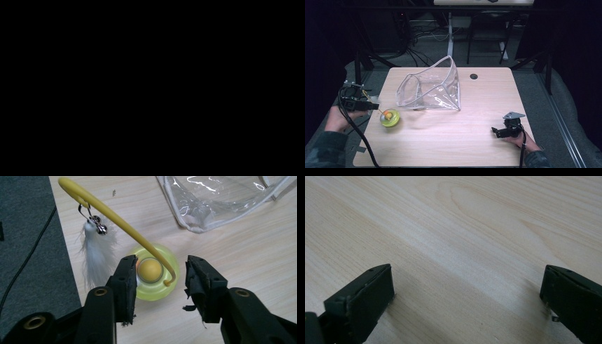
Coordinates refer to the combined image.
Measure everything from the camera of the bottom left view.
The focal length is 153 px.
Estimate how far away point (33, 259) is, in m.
0.862
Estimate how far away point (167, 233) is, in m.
0.299
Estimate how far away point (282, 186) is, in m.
0.350
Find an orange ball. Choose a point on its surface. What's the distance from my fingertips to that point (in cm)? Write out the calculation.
Where the fingertips would meet: pixel (161, 270), depth ≈ 11.4 cm
Orange ball: pixel (150, 270), depth ≈ 21.4 cm
Ahead = object depth − fingertip depth = 21.4 − 11.4 = 10.0 cm
Right of the fingertips ≈ -0.7 cm
Down from the fingertips ≈ 0.7 cm
Straight-line distance = √(ahead² + right² + down²) = √(10.0² + (-0.7)² + 0.7²) = 10.0 cm
